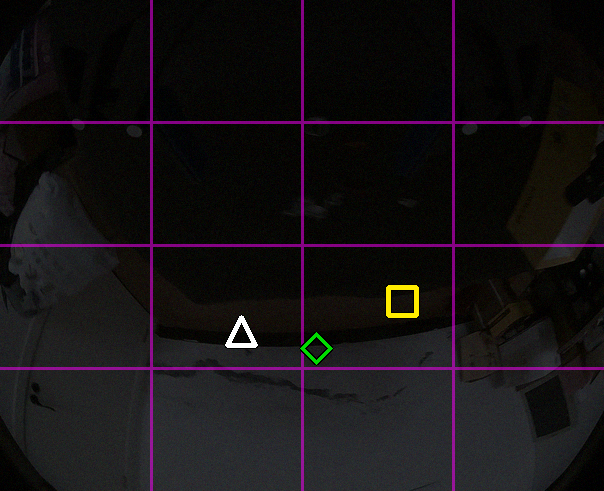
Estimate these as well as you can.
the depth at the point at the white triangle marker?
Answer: 151.5 centimeters
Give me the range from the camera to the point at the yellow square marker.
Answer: 129.2 centimeters
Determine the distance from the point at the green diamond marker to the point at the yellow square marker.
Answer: 63.5 centimeters
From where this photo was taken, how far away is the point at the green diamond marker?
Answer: 142.4 centimeters
